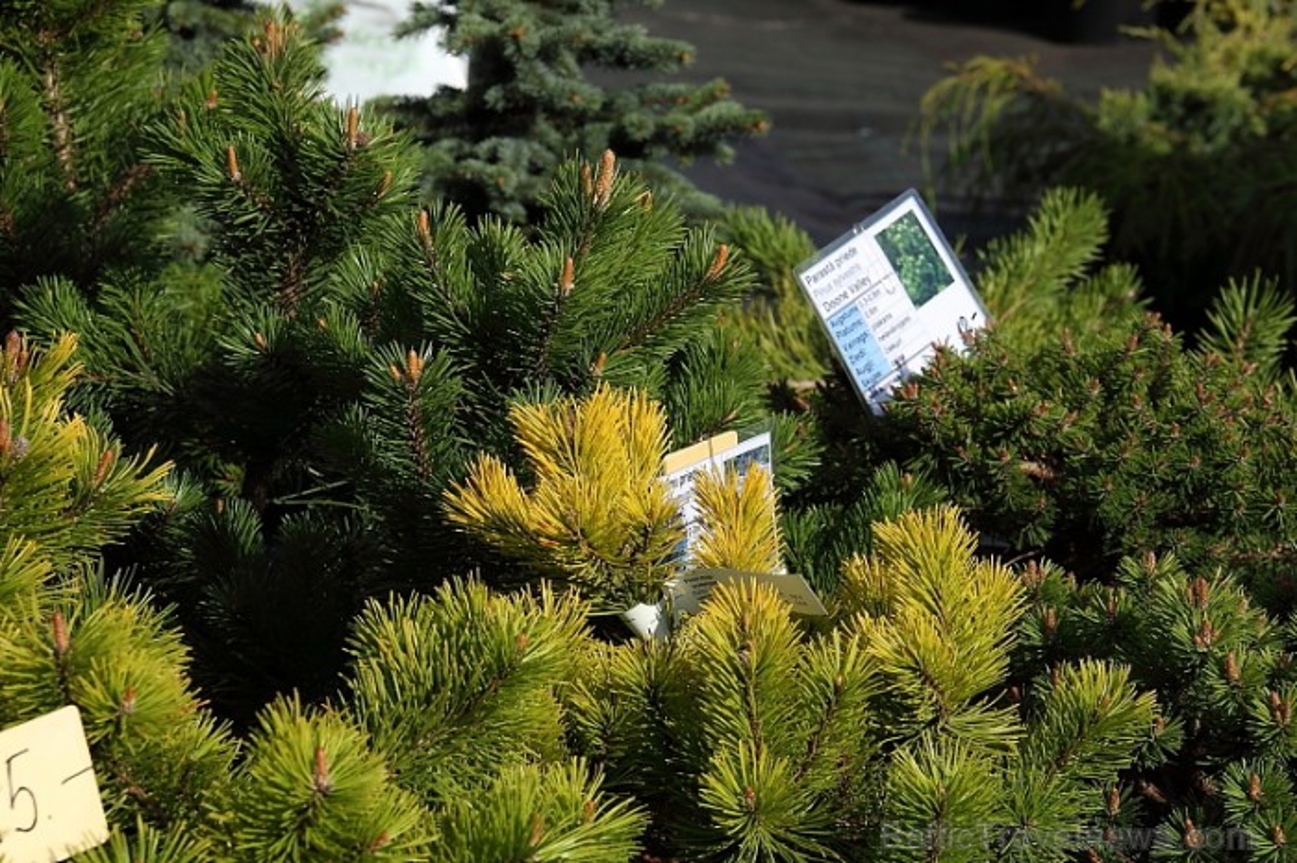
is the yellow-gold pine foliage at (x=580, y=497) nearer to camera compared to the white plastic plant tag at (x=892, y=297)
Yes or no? yes
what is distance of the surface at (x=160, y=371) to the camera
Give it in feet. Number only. 4.6
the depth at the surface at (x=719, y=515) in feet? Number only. 4.1
